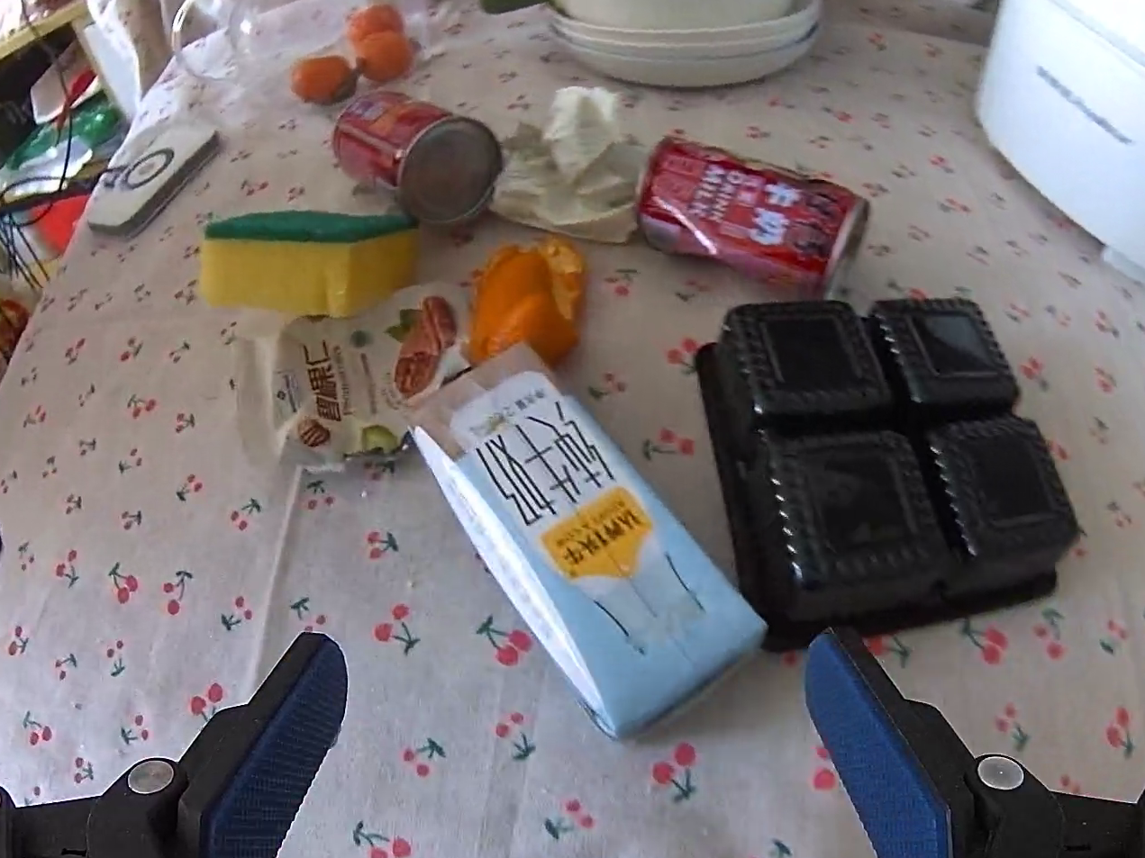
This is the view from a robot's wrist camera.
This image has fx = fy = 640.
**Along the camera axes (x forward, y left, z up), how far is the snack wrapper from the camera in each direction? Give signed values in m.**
(0.221, 0.085, 0.019)

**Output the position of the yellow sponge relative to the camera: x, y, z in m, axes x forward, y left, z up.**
(0.202, 0.094, 0.063)

